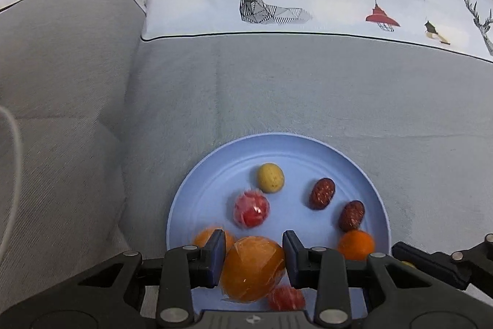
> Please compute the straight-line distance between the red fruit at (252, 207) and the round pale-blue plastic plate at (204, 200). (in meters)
around 0.047 meters
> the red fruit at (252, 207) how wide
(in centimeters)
around 3.0 centimeters
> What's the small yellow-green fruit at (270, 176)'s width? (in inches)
around 1.0 inches
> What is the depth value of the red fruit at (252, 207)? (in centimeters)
around 22.9 centimeters
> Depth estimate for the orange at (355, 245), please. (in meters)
around 0.212 meters
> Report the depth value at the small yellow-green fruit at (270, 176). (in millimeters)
around 248 millimeters
